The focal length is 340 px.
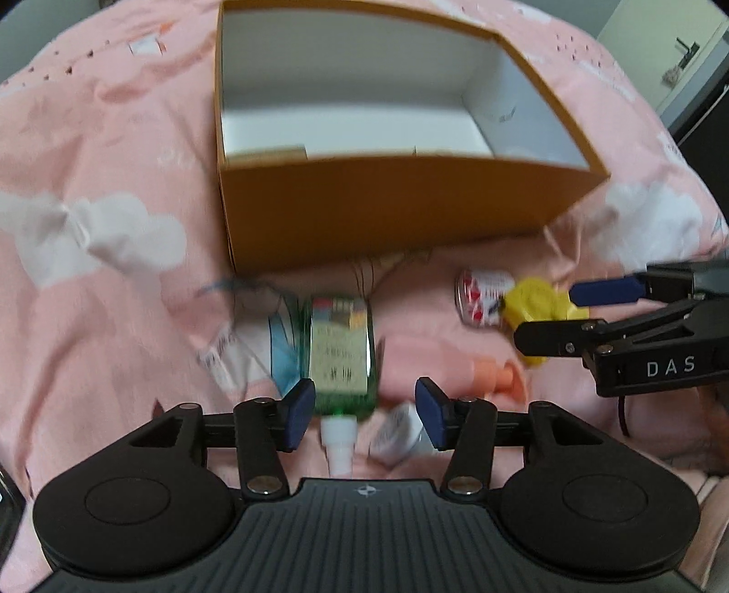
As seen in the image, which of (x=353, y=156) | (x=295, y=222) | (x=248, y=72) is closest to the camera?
(x=353, y=156)

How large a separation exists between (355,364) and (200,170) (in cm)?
17.3

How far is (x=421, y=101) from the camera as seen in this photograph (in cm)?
34.6

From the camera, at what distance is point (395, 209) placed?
19.9cm

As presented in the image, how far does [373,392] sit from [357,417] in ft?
0.062

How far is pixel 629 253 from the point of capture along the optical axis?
26.0 cm

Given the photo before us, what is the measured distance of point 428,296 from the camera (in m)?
0.260

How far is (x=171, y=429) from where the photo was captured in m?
0.080

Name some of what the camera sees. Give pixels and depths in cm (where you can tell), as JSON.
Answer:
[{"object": "orange box", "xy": [387, 205], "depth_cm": 19.2}, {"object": "small white jar", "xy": [399, 433], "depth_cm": 19.1}, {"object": "pink bedspread", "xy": [91, 137]}, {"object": "green bottle", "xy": [340, 351], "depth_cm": 20.9}]

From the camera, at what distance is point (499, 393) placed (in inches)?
8.83

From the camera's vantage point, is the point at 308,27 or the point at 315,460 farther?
the point at 308,27

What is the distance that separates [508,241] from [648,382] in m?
0.225

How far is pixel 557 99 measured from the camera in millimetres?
245

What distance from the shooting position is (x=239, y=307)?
0.214 meters

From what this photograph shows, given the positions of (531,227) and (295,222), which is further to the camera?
(531,227)

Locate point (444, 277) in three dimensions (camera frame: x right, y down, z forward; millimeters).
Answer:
(64, -22, 272)

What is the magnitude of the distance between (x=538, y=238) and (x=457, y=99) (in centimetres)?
21.2

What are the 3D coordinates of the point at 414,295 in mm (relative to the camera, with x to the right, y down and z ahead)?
(37, -7, 258)
